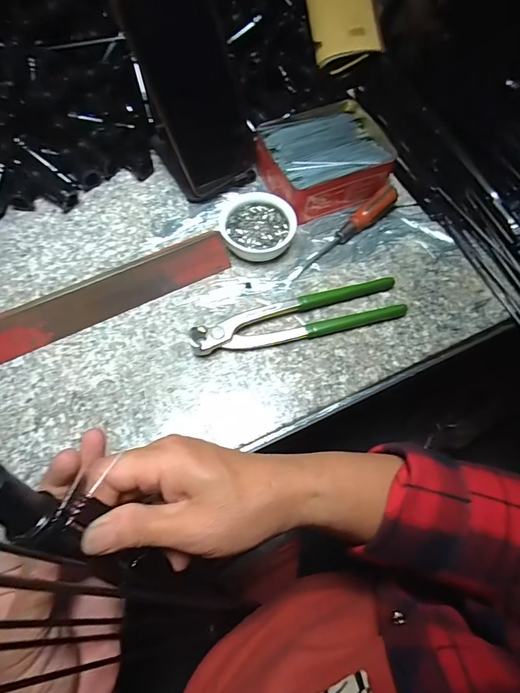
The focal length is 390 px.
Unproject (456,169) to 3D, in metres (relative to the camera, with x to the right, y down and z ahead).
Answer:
(0.212, -0.190, 0.417)

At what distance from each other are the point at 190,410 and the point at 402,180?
1.139ft

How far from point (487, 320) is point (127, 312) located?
340mm

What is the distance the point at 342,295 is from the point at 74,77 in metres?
0.356

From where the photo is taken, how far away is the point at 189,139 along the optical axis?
1.210ft

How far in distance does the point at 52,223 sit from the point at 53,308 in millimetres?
121

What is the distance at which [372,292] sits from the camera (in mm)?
376

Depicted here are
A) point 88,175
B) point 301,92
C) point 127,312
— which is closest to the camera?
point 127,312

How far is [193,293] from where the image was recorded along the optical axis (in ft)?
1.216

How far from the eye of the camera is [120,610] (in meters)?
0.227

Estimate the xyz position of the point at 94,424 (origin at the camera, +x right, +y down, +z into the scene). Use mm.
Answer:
(-137, 64, 318)

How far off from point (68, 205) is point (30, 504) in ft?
1.080

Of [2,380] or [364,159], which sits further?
[364,159]

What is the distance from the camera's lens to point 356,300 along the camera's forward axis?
1.225ft

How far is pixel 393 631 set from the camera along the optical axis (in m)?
0.236

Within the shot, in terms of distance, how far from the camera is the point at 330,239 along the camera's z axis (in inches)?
15.77

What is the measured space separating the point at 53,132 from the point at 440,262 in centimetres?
42.4

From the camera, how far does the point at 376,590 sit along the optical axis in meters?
0.319

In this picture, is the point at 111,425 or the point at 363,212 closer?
the point at 111,425

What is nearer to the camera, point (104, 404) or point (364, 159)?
point (104, 404)

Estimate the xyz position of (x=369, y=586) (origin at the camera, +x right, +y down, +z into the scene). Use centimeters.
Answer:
(9.5, 20.7, 33.3)

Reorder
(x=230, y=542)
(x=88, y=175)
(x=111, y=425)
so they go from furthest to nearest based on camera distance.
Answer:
(x=88, y=175), (x=111, y=425), (x=230, y=542)

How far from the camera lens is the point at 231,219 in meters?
0.393
